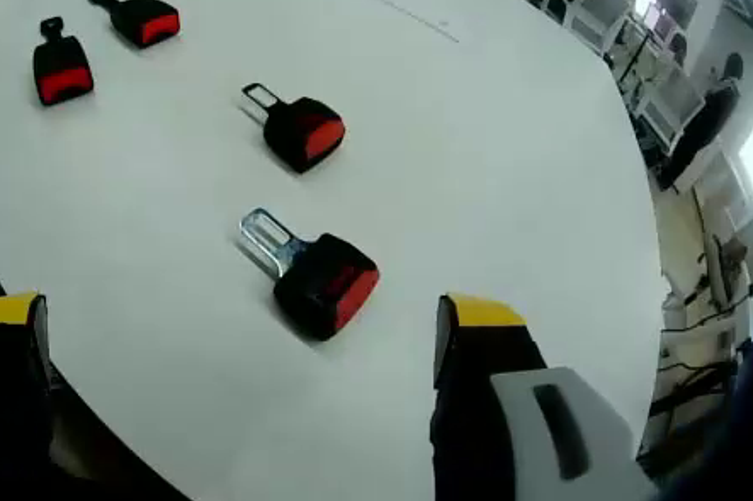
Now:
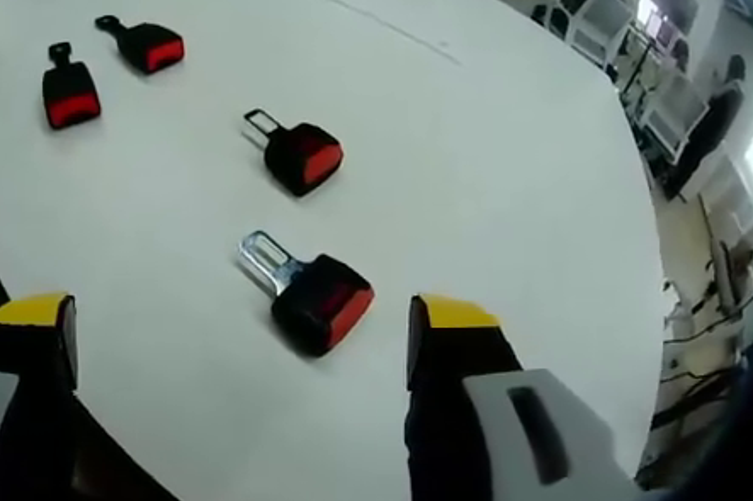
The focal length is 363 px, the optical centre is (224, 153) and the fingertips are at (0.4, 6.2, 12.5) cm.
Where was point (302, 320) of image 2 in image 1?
[305, 302]
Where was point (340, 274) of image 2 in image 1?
[345, 254]
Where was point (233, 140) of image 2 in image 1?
[231, 114]
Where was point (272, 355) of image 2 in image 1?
[274, 340]
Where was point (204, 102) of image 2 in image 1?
[201, 76]
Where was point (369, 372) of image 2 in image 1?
[376, 357]
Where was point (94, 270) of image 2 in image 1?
[84, 252]
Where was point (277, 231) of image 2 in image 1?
[279, 209]
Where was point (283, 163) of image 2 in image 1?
[283, 139]
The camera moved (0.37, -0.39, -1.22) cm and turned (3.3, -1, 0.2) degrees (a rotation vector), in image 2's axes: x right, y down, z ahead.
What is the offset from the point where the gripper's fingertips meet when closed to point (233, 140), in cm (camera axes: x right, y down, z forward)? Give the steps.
In image 1: (231, 114)
Lens distortion: small
With the camera's turn undone = (231, 114) rotated by (-3.3, 1, -0.2) degrees = (237, 135)
Parallax in y = 135 - 140 = -5 px, too small to triangulate
Depth: about 32.6 cm
Right of the camera = (x - centre x) * depth / focal length = (233 - 224) * 32.6 / 363 = 0.8 cm
Down from the camera = (y - centre y) * depth / focal length = (140 - 153) * 32.6 / 363 = -1.2 cm
Offset = (right, down, depth) - fingertips = (0.8, -1.2, 32.6) - (0.4, 6.2, 12.5) = (0.4, -7.4, 20.1) cm
Between the fingers? no
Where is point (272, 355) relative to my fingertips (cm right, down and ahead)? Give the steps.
In image 1: (274, 340)
Lens distortion: too large to triangulate
Depth: about 19.6 cm
Right of the camera: about 3.0 cm
Down from the camera: about 12.4 cm
Offset = (right, down, depth) - fingertips = (3.0, 12.4, 19.6) - (0.4, 6.2, 12.5) = (2.6, 6.2, 7.1) cm
Between the fingers? no
